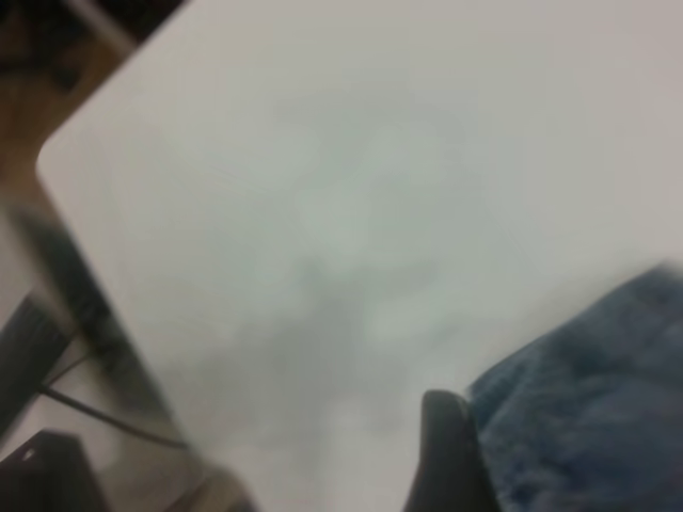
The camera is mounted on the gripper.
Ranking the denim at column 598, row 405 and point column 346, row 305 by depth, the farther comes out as point column 346, row 305.
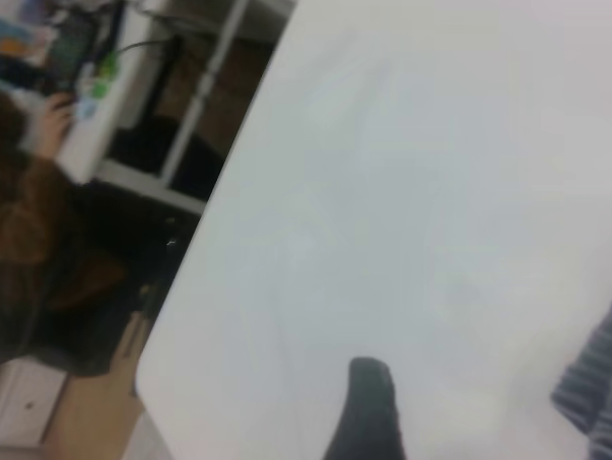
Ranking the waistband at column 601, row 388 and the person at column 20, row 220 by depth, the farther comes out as the person.
